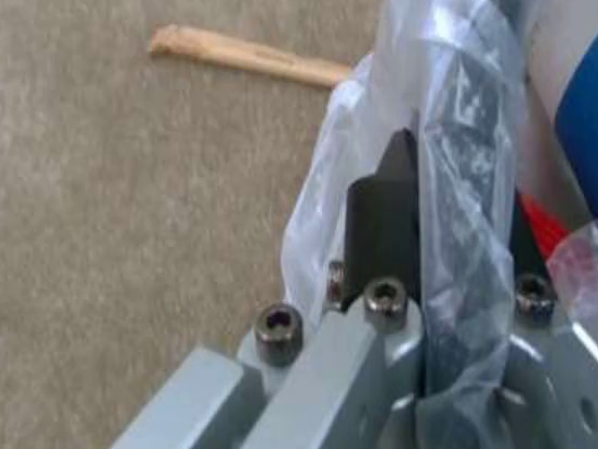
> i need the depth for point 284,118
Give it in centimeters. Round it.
48 centimeters or so.
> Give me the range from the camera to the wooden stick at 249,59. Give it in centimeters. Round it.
About 49 centimeters from the camera.
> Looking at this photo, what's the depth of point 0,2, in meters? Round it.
It's about 0.53 meters away.
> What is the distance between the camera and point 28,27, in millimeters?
It's about 516 millimeters away.
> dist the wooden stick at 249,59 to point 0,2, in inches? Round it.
Just about 9 inches.
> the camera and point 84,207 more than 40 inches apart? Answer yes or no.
No
